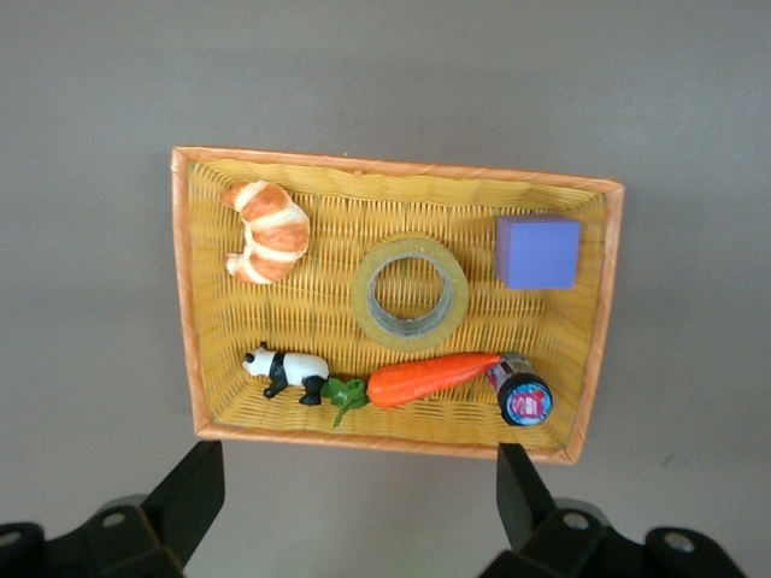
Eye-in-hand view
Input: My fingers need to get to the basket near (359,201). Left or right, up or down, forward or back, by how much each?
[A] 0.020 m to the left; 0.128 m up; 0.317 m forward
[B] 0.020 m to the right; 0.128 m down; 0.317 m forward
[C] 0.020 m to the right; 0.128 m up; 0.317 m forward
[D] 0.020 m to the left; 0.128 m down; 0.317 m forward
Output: A
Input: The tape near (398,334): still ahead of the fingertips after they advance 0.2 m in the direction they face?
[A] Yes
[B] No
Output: A
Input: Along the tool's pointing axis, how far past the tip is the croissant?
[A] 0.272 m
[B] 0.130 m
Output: A
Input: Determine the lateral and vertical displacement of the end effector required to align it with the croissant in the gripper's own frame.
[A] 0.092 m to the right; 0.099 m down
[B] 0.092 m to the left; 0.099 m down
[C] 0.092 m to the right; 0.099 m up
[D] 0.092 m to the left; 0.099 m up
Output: D
